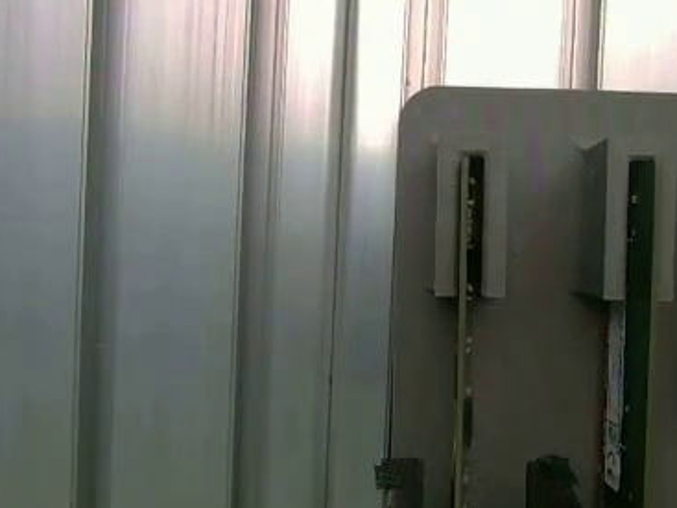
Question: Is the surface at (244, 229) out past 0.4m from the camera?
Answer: no

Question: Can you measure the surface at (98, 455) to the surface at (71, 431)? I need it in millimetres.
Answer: 9

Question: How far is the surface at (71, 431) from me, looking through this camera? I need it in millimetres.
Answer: 196

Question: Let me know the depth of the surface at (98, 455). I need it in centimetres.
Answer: 19.5

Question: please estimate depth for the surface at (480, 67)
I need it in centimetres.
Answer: 18.2

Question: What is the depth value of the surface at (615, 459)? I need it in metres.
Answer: 0.158

